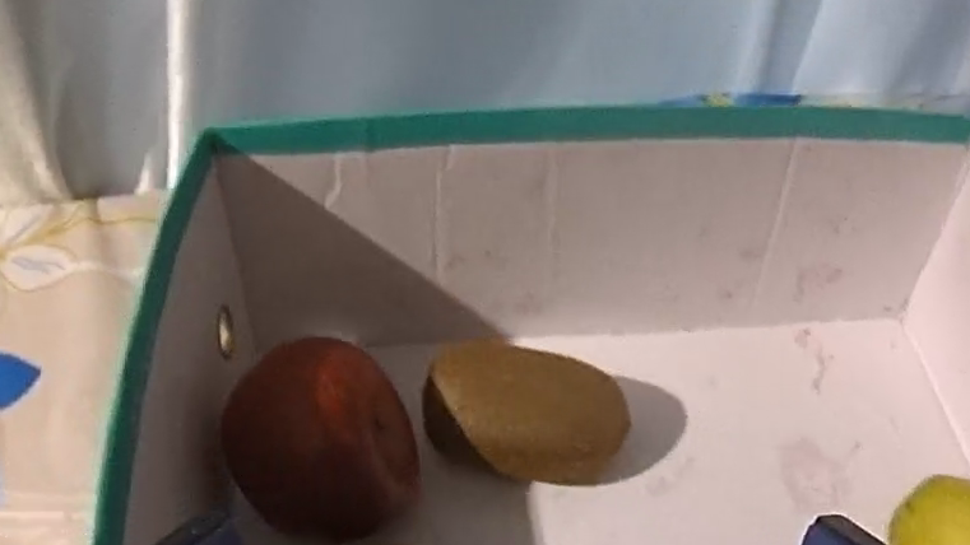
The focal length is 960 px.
1. If this photo were flipped vertically, top to bottom, would the kiwi at (528, 411) be on the right or left side of the dark red apple at (321, 436)?
[a] right
[b] left
a
2. If an outpainting tool extended the scene outward past the dark red apple at (321, 436), away from the kiwi at (528, 411), which border would grow, left or right?
[a] left
[b] right
a
